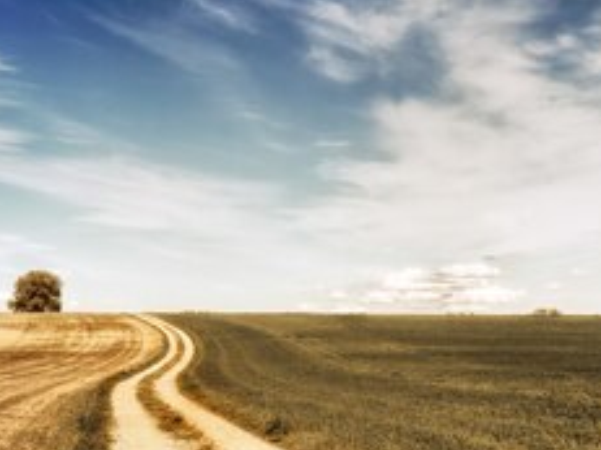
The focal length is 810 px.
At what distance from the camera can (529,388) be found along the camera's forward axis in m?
40.2

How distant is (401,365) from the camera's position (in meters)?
58.0

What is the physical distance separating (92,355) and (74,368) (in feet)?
38.9

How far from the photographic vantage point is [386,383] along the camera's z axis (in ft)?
144

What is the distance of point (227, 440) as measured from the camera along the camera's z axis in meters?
24.3

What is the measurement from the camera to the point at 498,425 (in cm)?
2611

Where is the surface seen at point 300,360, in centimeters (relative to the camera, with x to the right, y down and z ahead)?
(8, 1018, 6123)

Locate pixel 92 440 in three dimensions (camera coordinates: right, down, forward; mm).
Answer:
(-5891, 6160, 23547)

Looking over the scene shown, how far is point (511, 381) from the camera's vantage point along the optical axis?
149ft

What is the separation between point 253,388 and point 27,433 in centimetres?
1592

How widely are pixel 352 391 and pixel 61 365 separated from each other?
1047 inches

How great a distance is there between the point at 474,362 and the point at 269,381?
71.4 feet

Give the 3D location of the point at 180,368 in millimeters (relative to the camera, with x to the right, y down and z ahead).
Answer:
(-7894, 9560, 54733)

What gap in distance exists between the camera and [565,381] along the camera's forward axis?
149 ft

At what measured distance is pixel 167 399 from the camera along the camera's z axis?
119ft

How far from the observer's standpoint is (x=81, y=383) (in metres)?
43.9

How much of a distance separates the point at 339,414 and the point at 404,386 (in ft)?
45.6
